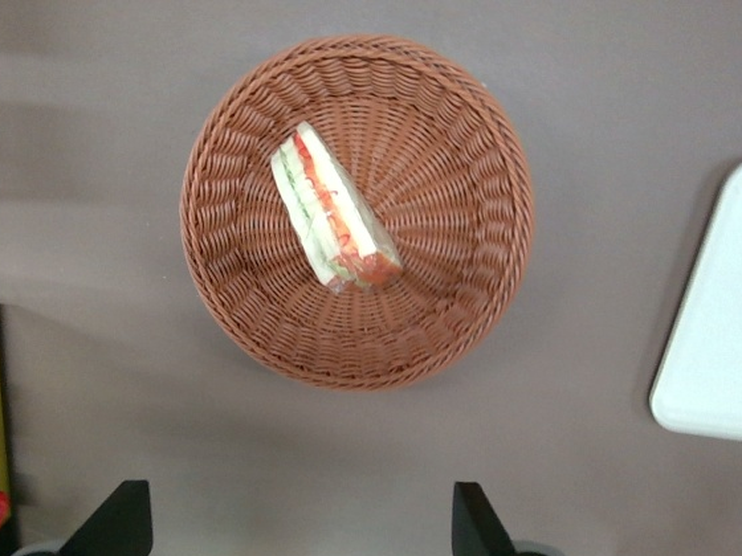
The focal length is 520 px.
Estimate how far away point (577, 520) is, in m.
0.57
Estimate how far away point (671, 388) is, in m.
0.51
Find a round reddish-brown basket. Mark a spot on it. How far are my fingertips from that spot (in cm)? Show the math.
Where the fingertips would meet: pixel (305, 489), depth ≈ 16.3 cm
Round reddish-brown basket: pixel (447, 305), depth ≈ 48.0 cm
Forward = object depth − fingertip depth = 48.0 − 16.3 = 31.7 cm
Right of the fingertips ≈ 10.8 cm
Down from the fingertips ≈ -7.1 cm
Distance = √(forward² + right² + down²) = √(31.7² + 10.8² + (-7.1)²) = 34.2 cm
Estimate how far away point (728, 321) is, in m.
0.49
